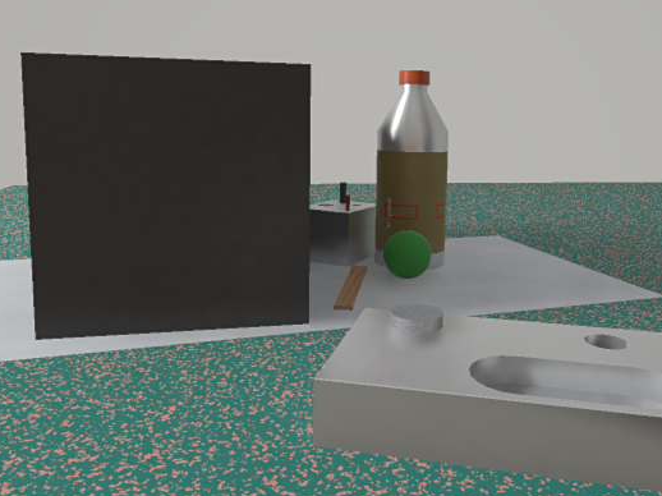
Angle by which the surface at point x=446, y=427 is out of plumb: 0°
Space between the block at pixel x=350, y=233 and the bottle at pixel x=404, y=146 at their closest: 0.8 cm
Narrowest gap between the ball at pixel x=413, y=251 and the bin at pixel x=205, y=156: 8.0 cm
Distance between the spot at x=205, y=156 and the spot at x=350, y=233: 21.9 cm
